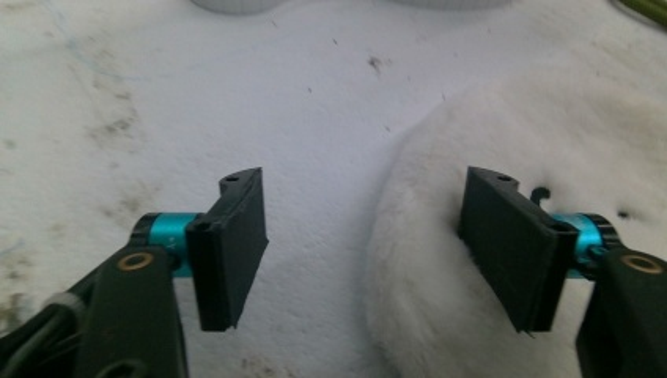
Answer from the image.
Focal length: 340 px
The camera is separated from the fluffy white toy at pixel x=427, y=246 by 98 mm.
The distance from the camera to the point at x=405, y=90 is 166 mm.
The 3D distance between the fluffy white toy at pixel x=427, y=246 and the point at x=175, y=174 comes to 92 mm.
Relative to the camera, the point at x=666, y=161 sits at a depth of 147 mm.
